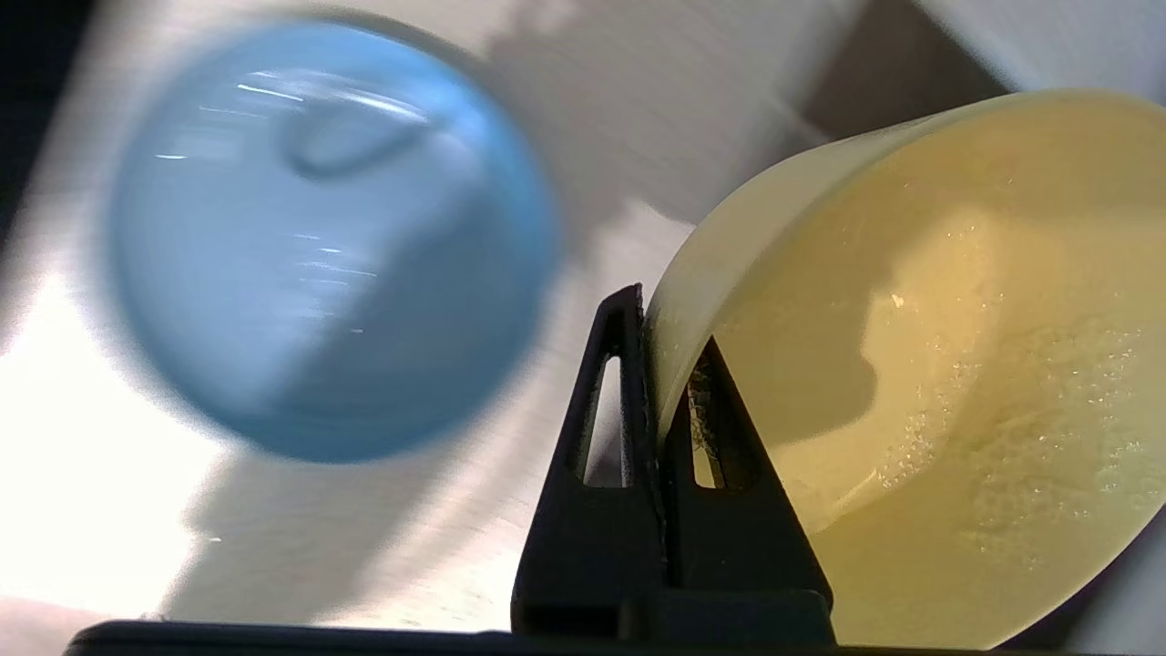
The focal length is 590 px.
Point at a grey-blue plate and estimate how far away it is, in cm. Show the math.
Location: (329, 236)
Endpoints: (222, 425), (436, 59)
Span in the image = sqrt((436 - 222)^2 + (425 - 59)^2) = 424 px
Real span ≈ 20.4 cm
Depth = focal length * real span / span in the image = 590 * 20.4 / 424 = 28.4 cm
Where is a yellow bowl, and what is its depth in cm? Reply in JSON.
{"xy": [956, 363], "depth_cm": 16.1}
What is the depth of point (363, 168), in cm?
28.4
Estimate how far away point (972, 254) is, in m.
0.148
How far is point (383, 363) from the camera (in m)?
0.308
